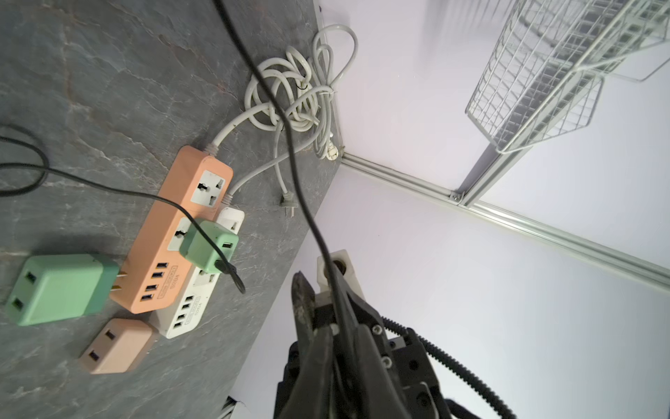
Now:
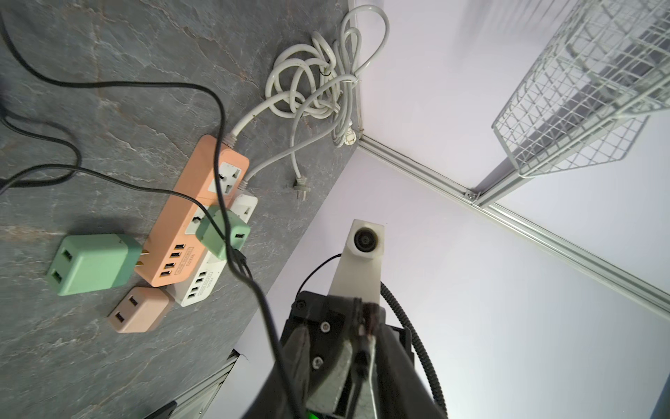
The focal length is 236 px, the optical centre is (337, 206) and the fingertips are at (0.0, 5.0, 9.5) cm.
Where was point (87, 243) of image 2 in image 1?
[54, 261]
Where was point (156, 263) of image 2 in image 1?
[136, 285]
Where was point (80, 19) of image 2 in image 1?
[49, 19]
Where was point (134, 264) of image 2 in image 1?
[110, 288]
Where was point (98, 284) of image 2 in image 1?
[67, 311]
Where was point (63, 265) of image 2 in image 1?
[25, 289]
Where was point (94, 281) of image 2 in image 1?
[61, 307]
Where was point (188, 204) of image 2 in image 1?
[170, 213]
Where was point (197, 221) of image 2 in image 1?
[181, 236]
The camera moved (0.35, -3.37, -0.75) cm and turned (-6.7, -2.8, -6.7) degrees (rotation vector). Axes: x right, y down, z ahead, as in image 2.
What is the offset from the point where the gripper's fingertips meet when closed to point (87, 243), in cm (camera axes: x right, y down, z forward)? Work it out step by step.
Same point in image 1: (54, 261)
Lens distortion: small
Without the rotation = (54, 261) rotated by (6.7, 2.8, 6.7) degrees = (81, 200)
Parallax in y = 200 - 243 = -43 px
Pixels from centre = 200 - 206 = -6 px
Depth = (focal length * move down - pixels from centre * move ahead) / parallax = (236 * (-3.37) - (-6) * (-0.75)) / (-43) = (-795.32 - 4.5) / (-43) = -799.82 / (-43) = 18.6 cm
Right of the camera ~ -19.9 cm
Down from the camera ~ 2.7 cm
From the fingertips = (right, down, depth) - fingertips = (-19.9, 2.7, 18.6) - (0.0, 5.0, 9.5) = (-19.9, -2.3, 9.1) cm
If I closed now, would that point be between the fingertips? no
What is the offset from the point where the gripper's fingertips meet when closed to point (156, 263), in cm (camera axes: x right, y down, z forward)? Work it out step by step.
Same point in image 1: (136, 285)
Lens distortion: small
Without the rotation = (136, 285) rotated by (6.7, 2.8, 6.7) degrees = (154, 231)
Parallax in y = 231 - 263 = -32 px
Pixels from centre = 231 - 206 = 25 px
Depth = (focal length * move down - pixels from centre * move ahead) / parallax = (236 * (-3.37) - 25 * (-0.75)) / (-32) = (-795.32 - (-18.75)) / (-32) = -776.57 / (-32) = 24.3 cm
Right of the camera ~ -18.7 cm
Down from the camera ~ 5.5 cm
From the fingertips = (right, down, depth) - fingertips = (-18.7, 5.5, 24.3) - (0.0, 5.0, 9.5) = (-18.7, 0.5, 14.8) cm
If I closed now, would that point be between the fingertips? no
